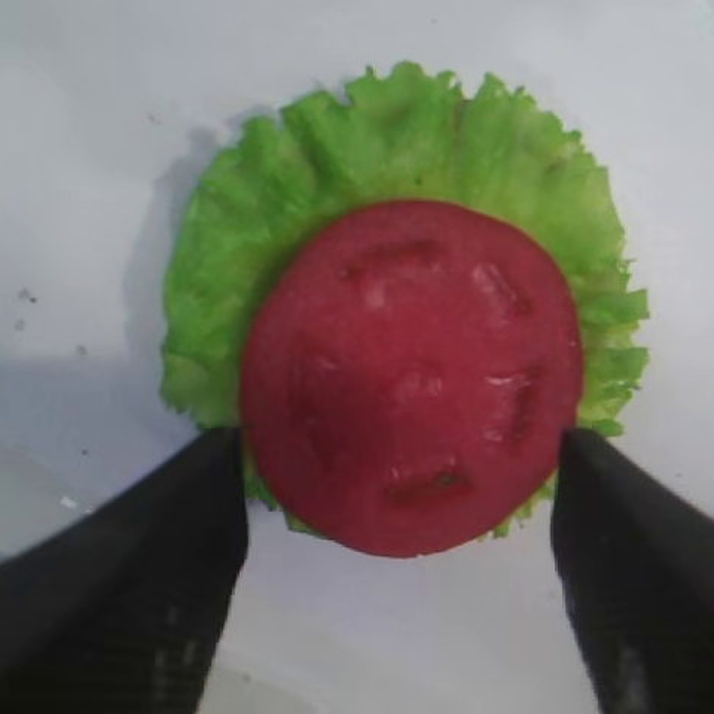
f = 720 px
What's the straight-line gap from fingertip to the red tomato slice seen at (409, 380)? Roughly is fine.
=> Estimated at 0.04m.
